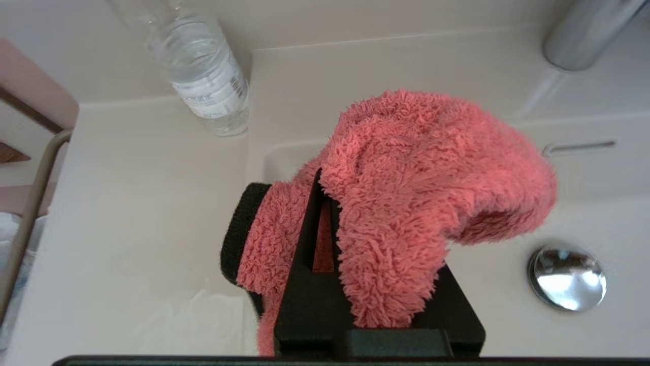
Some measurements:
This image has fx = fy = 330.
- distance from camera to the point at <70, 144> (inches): 15.6
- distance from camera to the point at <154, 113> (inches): 15.8
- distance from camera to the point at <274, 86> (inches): 13.6
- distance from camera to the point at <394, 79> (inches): 13.2
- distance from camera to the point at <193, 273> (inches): 12.8
